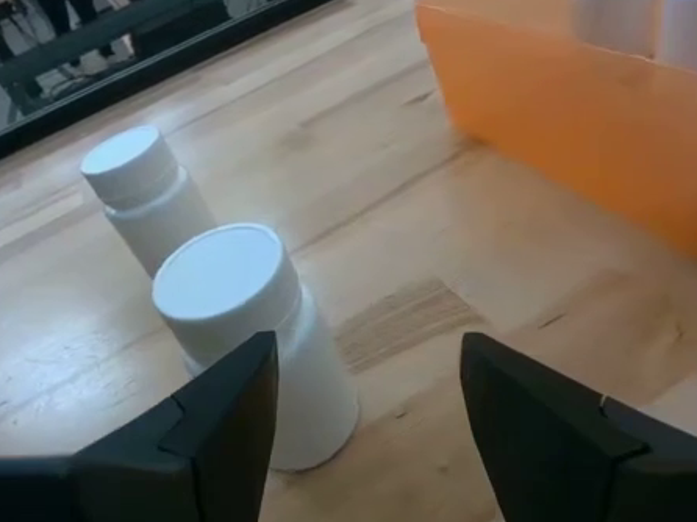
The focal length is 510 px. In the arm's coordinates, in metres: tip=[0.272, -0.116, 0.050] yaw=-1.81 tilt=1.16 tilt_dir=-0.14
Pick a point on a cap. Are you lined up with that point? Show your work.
Cap: pixel (228, 293)
Where the gripper would land if it went straight down: (402, 474)
Offset right in the image ≈ -0.032 m
Offset up in the image ≈ 0.019 m
Image right, in the arm's axes = (cos(yaw), sin(yaw)) = (cos(-1.81), sin(-1.81)) = (-0.237, -0.972)
Image up, in the arm's axes = (-sin(yaw), cos(yaw)) = (0.972, -0.237)
Move = offset right × image right + offset up × image up = -0.032 × (-0.237, -0.972) + 0.019 × (0.972, -0.237) = (0.026, 0.027) m
New position = tip + move = (0.272, -0.116) + (0.026, 0.027) = (0.298, -0.089) m
Distance to move = √(0.026² + 0.027²) = 0.037 m
Lined up (within 0.02 m)? 0.037 ≥ 0.02, so no
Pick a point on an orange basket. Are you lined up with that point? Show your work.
Orange basket: pixel (683, 146)
Where the gripper would land if it went straight down: (402, 474)
Offset right in the image ≈ 0.098 m
Offset up in the image ≈ 0.069 m
Image right, in the arm's axes = (cos(yaw), sin(yaw)) = (cos(-1.81), sin(-1.81)) = (-0.237, -0.972)
Image up, in the arm's axes = (-sin(yaw), cos(yaw)) = (0.972, -0.237)
Move = offset right × image right + offset up × image up = 0.098 × (-0.237, -0.972) + 0.069 × (0.972, -0.237) = (0.044, -0.112) m
New position = tip + move = (0.272, -0.116) + (0.044, -0.112) = (0.316, -0.228) m
Distance to move = √(0.044² + (-0.112)²) = 0.120 m
Lined up (within 0.02 m)? 0.120 ≥ 0.02, so no
